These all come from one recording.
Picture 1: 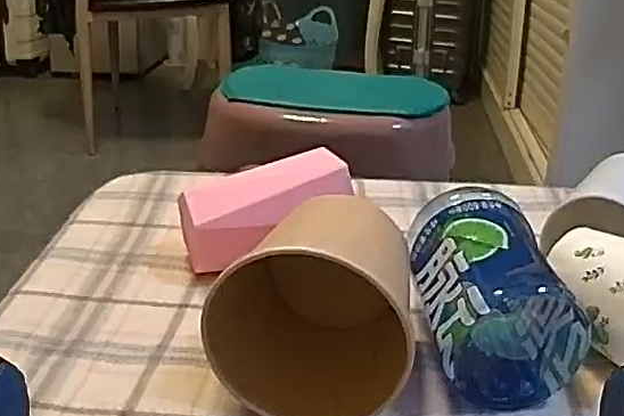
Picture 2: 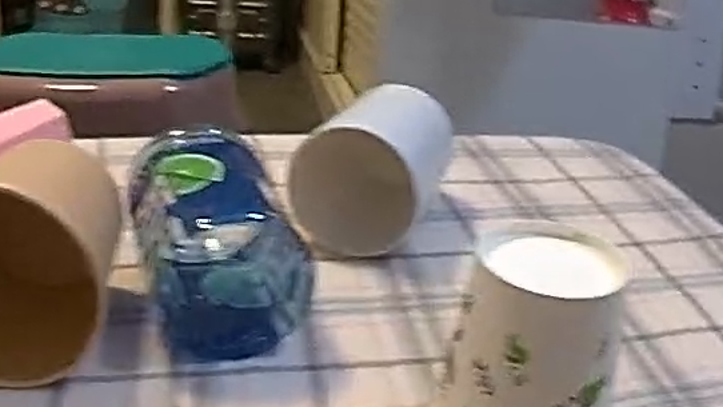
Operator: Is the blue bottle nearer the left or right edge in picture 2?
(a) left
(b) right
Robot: a
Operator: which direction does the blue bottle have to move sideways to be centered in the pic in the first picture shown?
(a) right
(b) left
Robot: b
